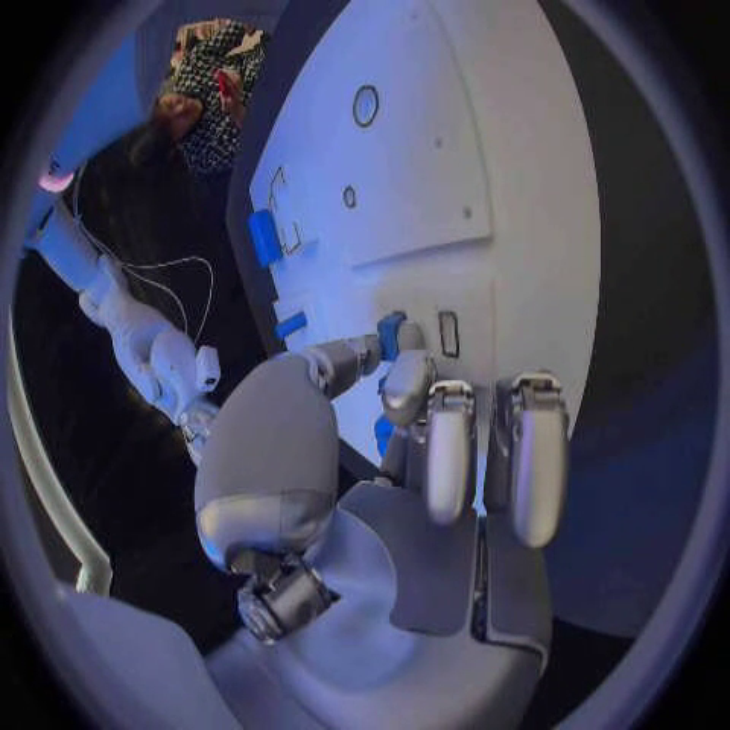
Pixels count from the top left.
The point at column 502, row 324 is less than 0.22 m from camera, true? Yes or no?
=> yes
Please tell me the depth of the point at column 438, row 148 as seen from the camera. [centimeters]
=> 7.4
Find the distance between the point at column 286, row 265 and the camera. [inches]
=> 10.1
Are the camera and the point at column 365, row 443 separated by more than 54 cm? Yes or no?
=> no
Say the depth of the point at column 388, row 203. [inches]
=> 4.2
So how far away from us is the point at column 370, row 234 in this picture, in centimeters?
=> 12.8
